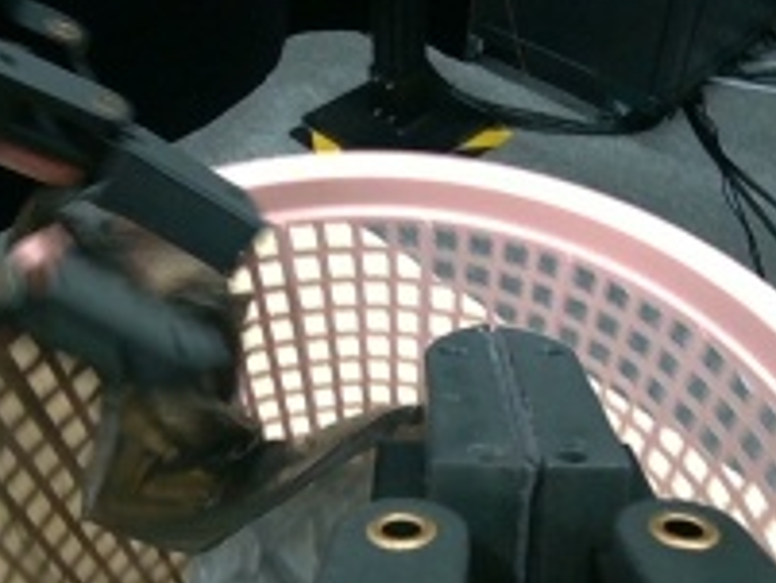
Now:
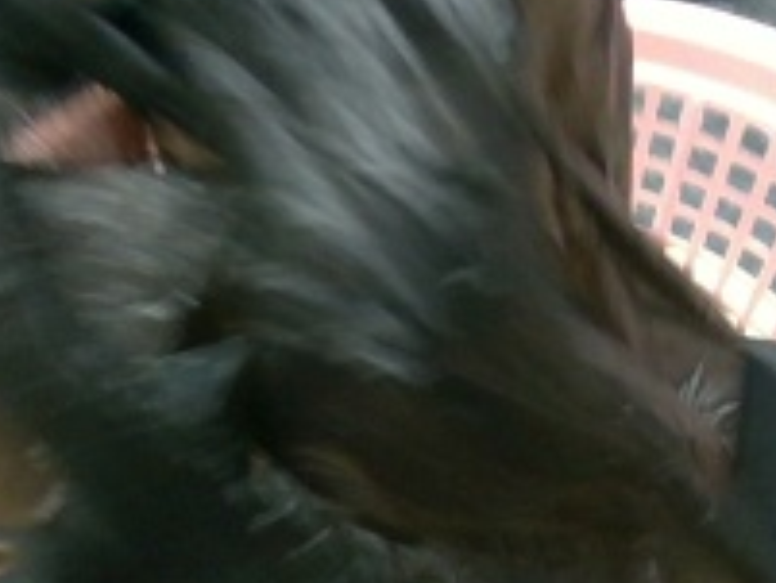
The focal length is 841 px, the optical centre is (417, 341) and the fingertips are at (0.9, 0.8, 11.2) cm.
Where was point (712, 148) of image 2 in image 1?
[581, 297]
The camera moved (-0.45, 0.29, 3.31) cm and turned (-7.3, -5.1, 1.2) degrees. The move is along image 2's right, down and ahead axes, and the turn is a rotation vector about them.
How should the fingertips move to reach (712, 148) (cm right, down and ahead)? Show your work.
Match in image 1: (581, 297)
Lens distortion: small
Without the rotation = (581, 297) rotated by (7.3, 5.1, -1.2) degrees = (661, 182)
Shift in x = 661 - 712 = -51 px
Pixels from centre = 661 - 417 = 244 px
Depth = (focal length * move right - pixels from centre * move ahead) / shift = (841 * (-0.45) - 244 * 3.31) / (-51) = (-378.45 - 807.64) / (-51) = -1186.09 / (-51) = 23.3 cm
Right of the camera = (x - centre x) * depth / focal length = (712 - 417) * 23.3 / 841 = 8.2 cm
Down from the camera = (y - centre y) * depth / focal length = (148 - 341) * 23.3 / 841 = -5.3 cm
From the fingertips = (right, down, depth) - fingertips = (8.2, -5.3, 23.3) - (0.9, 0.8, 11.2) = (7.3, -6.1, 12.1) cm
Would the fingertips close on that exact spot? no
